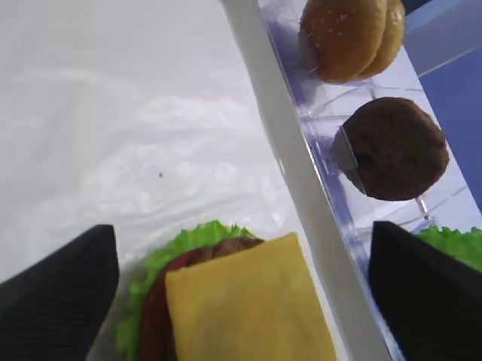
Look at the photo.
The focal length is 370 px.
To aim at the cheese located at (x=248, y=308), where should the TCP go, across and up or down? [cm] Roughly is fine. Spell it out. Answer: Right by zero centimetres, down by six centimetres
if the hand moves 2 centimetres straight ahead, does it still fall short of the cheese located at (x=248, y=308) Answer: Yep
